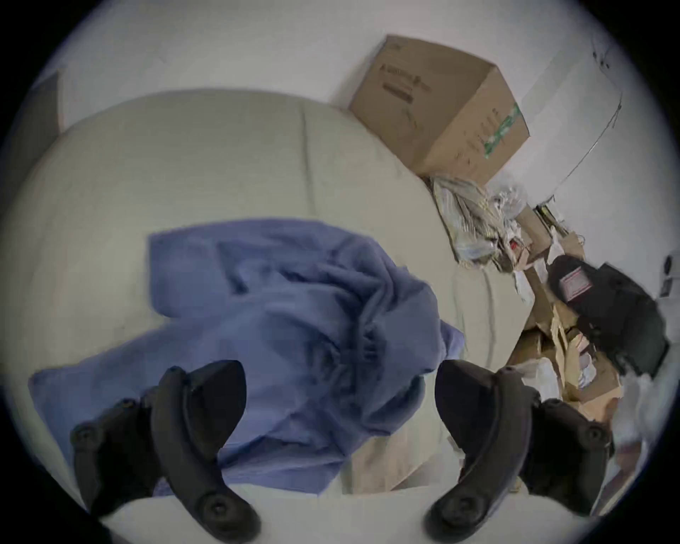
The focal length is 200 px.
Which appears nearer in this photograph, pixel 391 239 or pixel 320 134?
pixel 391 239

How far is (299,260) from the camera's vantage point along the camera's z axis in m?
0.20

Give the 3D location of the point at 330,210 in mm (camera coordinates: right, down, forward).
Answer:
(-15, -95, 296)

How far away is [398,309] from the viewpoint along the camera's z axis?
174mm

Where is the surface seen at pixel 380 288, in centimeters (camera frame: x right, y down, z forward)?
(3.9, 1.5, 19.2)

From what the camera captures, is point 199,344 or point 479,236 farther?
point 479,236

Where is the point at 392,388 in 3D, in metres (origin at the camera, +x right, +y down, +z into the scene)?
(0.040, 0.089, 0.136)

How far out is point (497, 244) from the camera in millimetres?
522

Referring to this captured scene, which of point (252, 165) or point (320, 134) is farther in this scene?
point (320, 134)

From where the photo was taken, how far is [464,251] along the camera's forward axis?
16.03 inches

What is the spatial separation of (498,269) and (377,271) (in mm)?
541

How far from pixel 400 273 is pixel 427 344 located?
79 millimetres

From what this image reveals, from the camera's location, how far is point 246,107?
0.42 m

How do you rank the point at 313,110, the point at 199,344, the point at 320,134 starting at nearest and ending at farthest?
the point at 199,344 < the point at 320,134 < the point at 313,110

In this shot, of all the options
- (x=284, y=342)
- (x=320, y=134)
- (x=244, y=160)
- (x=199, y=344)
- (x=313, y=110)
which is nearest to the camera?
(x=199, y=344)

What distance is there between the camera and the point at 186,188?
208 mm

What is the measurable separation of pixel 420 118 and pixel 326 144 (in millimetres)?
385

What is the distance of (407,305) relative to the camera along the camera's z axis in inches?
6.88

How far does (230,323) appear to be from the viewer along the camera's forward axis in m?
0.15

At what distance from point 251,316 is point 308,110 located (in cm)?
75.7

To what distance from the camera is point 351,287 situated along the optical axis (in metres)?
0.20

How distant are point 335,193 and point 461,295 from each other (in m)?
0.29

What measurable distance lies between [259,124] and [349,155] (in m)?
0.24
